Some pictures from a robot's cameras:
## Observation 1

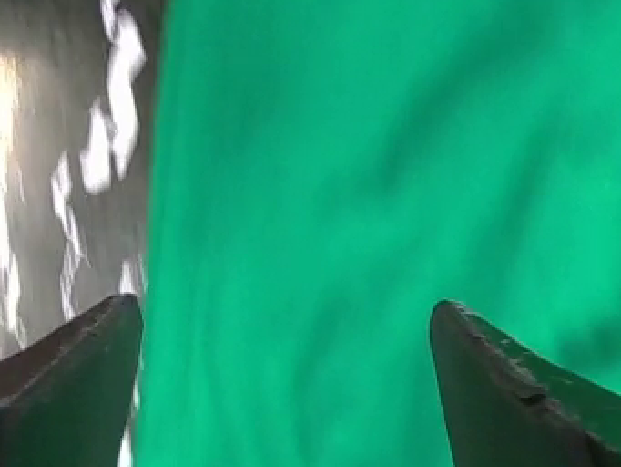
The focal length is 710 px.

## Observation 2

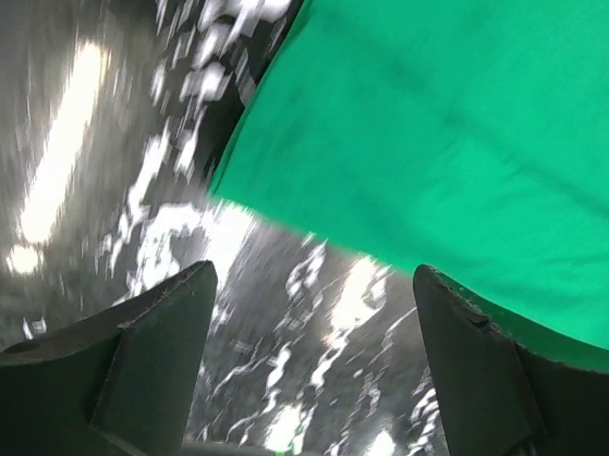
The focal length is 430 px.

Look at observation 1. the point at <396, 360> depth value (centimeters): 27.4
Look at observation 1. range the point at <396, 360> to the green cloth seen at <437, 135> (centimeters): 8.7
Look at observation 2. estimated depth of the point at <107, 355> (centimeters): 7.7
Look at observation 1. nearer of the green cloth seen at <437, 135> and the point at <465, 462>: point at <465, 462>
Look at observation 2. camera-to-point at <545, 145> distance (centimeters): 29.0
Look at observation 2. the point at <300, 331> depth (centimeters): 29.4
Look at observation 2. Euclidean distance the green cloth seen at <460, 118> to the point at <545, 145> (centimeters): 7.5
